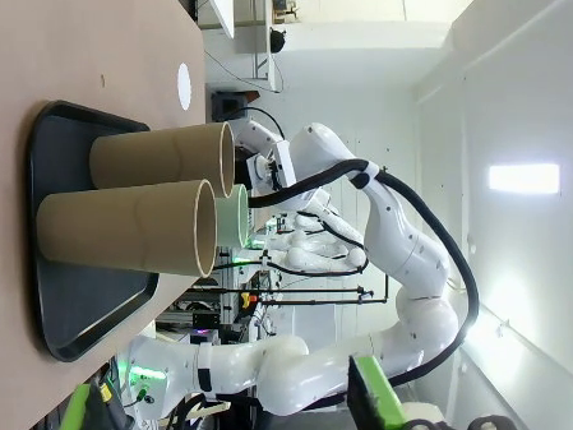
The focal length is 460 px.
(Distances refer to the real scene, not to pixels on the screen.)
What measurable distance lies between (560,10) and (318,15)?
2203mm

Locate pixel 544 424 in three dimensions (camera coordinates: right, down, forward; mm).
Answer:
(1604, 1263, 2331)

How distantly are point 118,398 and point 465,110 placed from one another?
12.291ft

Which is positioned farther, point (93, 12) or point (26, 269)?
point (93, 12)

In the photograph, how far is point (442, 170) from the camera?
4261 millimetres

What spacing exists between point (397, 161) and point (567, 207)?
2516mm

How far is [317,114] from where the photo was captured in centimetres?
467.0

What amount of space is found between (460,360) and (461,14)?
295.4cm

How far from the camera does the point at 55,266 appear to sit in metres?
0.415

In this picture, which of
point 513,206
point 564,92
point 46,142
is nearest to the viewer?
point 46,142

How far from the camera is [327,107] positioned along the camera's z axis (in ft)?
15.258

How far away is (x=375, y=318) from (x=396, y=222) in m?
3.529

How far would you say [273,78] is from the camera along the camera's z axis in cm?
408.8

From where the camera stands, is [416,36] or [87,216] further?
[416,36]

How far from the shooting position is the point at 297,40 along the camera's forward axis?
12.220 ft

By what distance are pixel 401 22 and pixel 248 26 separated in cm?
133.5

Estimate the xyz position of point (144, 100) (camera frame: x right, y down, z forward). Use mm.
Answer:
(-217, -178, 678)

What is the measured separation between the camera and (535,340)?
8.489 feet

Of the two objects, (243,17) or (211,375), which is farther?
(243,17)

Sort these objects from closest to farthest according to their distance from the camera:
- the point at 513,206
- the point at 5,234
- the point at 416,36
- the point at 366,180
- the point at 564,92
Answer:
the point at 5,234
the point at 366,180
the point at 564,92
the point at 513,206
the point at 416,36

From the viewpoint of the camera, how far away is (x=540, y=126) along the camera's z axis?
2.616 meters

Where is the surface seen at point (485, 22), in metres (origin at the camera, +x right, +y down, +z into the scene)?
(1.601, -1.484, 3.210)

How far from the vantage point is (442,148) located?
4262 millimetres
